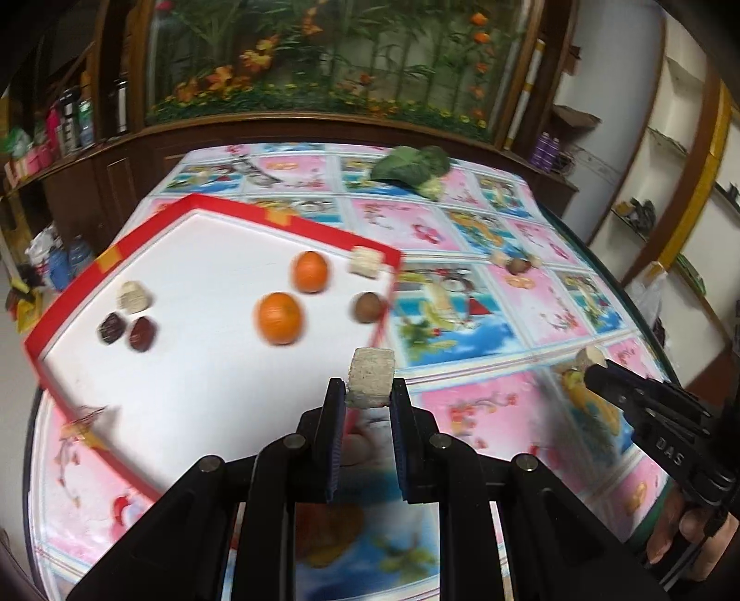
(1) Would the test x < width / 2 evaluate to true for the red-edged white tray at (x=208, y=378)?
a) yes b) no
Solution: a
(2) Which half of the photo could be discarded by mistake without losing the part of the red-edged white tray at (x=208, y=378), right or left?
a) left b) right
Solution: b
